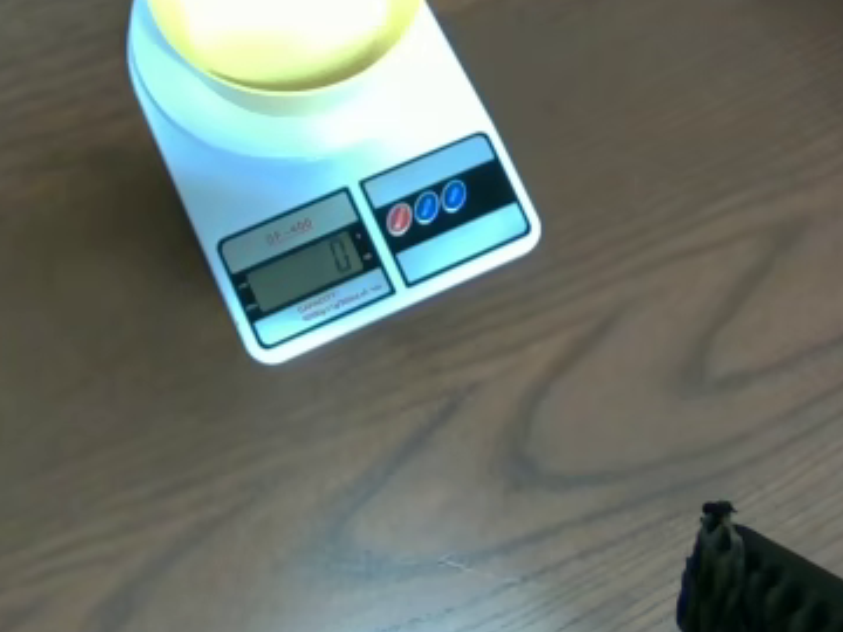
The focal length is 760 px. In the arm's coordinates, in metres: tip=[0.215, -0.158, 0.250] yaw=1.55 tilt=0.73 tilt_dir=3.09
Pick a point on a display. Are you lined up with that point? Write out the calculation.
Display: pixel (321, 263)
Going straight down, the gripper lands at: (313, 528)
Offset right in the picture ~ 0.003 m
Offset up in the picture ~ 0.118 m
Picture right, in the arm's axes = (cos(yaw), sin(yaw)) = (cos(1.55), sin(1.55)) = (0.021, 1.000)
Picture up, in the arm's axes = (-sin(yaw), cos(yaw)) = (-1.000, 0.021)
Move = offset right * picture right + offset up * picture up = 0.003 * (0.021, 1.000) + 0.118 * (-1.000, 0.021) = (-0.118, 0.005) m
Goal = tip + move = (0.215, -0.158) + (-0.118, 0.005) = (0.097, -0.153) m
Length of the move = sqrt((-0.118)**2 + 0.005**2) = 0.118 m
Lined up (within 0.02 m)? 0.118 >= 0.02, so no
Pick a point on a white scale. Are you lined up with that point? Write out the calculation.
White scale: pixel (359, 207)
Going straight down, the gripper lands at: (313, 528)
Offset right in the picture ~ 0.020 m
Offset up in the picture ~ 0.145 m
Picture right, in the arm's axes = (cos(yaw), sin(yaw)) = (cos(1.55), sin(1.55)) = (0.021, 1.000)
Picture up, in the arm's axes = (-sin(yaw), cos(yaw)) = (-1.000, 0.021)
Move = offset right * picture right + offset up * picture up = 0.020 * (0.021, 1.000) + 0.145 * (-1.000, 0.021) = (-0.145, 0.023) m
Goal = tip + move = (0.215, -0.158) + (-0.145, 0.023) = (0.070, -0.135) m
Length of the move = sqrt((-0.145)**2 + 0.023**2) = 0.147 m
Lined up (within 0.02 m)? 0.147 >= 0.02, so no
